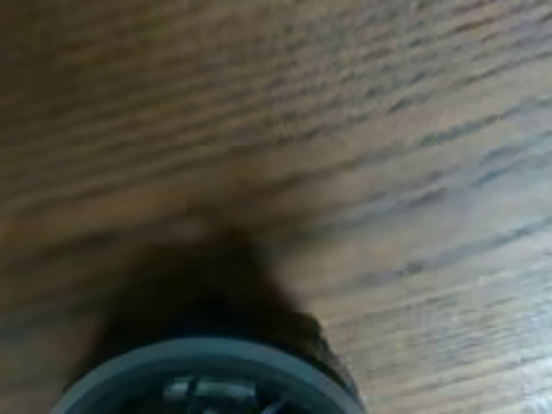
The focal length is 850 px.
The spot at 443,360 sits 14.0 centimeters from the camera.
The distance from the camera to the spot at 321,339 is 13.5 centimeters.
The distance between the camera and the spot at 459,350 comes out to 13.9 centimeters.
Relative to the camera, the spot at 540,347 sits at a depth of 14.0 centimeters.
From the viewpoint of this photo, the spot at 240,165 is 12.8 centimeters away.
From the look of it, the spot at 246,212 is 13.0 centimeters from the camera.
